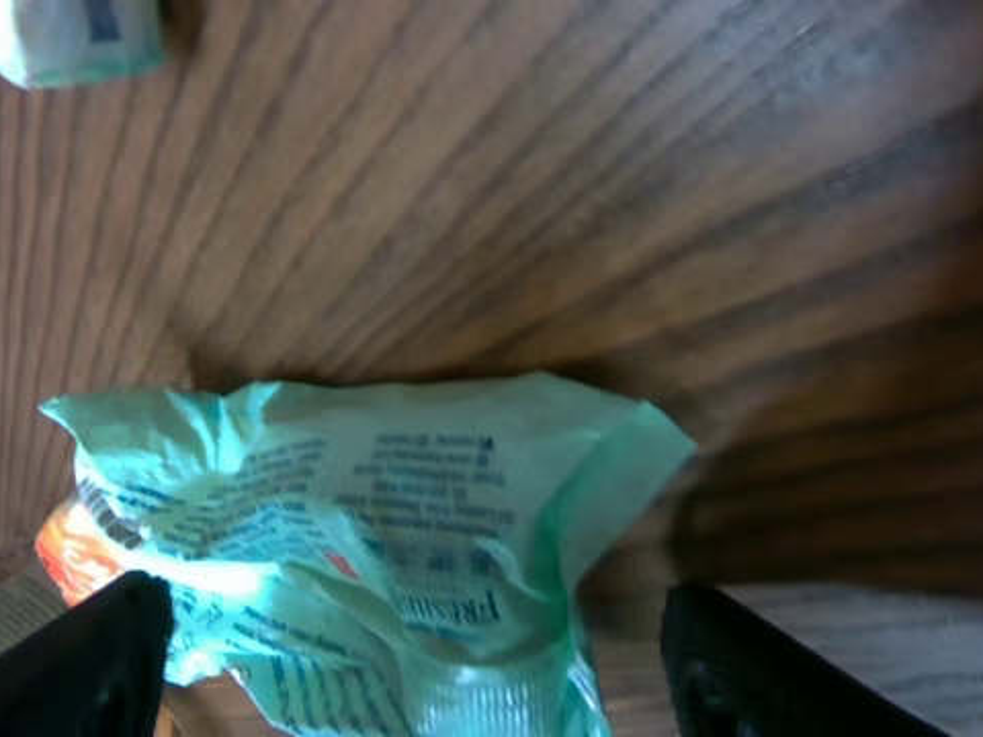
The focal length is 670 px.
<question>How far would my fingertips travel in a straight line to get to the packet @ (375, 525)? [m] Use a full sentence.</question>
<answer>The gap from the gripper tips to the packet @ (375, 525) is around 0.014 m.</answer>
